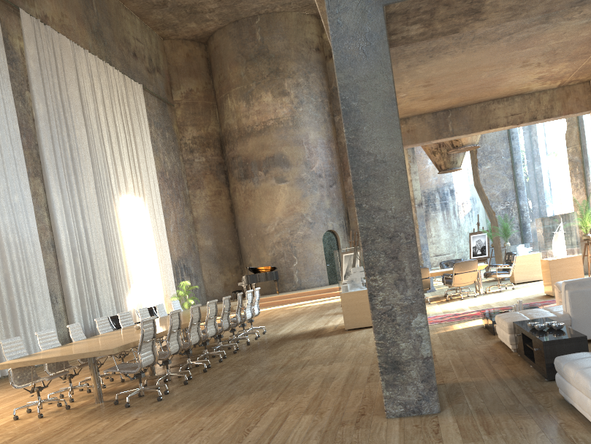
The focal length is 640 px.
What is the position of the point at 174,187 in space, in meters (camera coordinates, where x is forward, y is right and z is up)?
(26.13, -4.84, 1.35)

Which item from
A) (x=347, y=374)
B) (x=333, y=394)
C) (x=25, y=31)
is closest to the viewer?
(x=333, y=394)

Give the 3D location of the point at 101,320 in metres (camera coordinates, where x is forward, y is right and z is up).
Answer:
(10.65, -3.27, -1.64)

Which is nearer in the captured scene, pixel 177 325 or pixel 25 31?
pixel 177 325

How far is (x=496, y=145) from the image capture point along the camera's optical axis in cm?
1888

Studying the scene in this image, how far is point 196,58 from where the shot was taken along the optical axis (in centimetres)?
2889

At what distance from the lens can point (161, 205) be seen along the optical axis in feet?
78.0

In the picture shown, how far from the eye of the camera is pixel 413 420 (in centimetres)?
501

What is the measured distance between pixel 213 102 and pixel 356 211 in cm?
2486

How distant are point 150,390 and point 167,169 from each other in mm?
18747

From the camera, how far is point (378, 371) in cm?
740

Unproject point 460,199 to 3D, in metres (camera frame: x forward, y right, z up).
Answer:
(26.22, 6.58, 0.86)

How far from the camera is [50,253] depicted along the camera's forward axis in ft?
51.9

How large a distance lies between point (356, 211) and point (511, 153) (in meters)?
14.7

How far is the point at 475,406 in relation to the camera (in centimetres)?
517

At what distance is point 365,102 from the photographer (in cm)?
533

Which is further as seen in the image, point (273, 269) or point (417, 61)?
point (273, 269)

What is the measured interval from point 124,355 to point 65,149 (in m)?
8.57

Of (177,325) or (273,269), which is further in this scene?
(273,269)

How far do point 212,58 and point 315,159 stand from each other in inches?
252

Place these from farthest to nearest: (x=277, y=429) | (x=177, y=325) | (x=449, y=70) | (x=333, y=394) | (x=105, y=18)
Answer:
(x=105, y=18) > (x=449, y=70) > (x=177, y=325) > (x=333, y=394) > (x=277, y=429)

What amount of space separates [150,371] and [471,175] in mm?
19737

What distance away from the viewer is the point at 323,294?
78.6 ft
